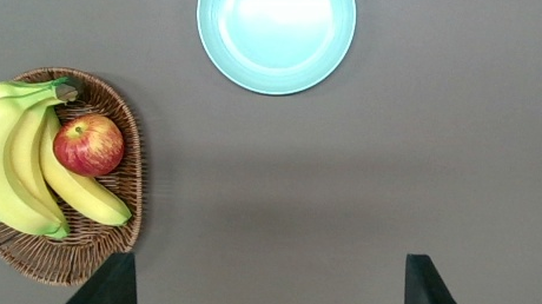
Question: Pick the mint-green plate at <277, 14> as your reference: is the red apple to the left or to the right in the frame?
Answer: Left.

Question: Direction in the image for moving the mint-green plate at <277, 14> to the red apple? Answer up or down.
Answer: Down.

